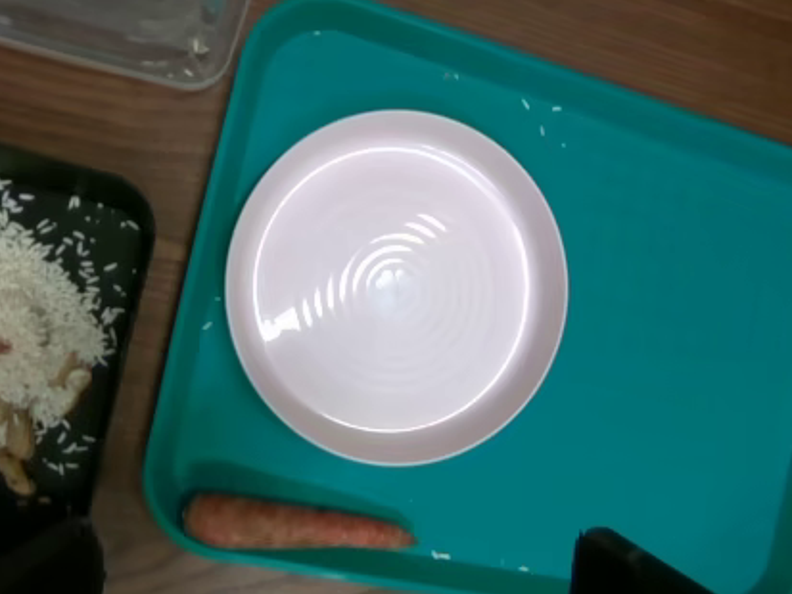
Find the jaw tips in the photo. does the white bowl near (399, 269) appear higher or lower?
higher
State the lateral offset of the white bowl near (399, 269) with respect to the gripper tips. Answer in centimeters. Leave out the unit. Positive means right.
3.3
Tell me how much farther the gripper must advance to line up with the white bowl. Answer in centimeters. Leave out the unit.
25.5
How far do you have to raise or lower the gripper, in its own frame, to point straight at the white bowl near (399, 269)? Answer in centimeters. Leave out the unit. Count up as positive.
-4.8
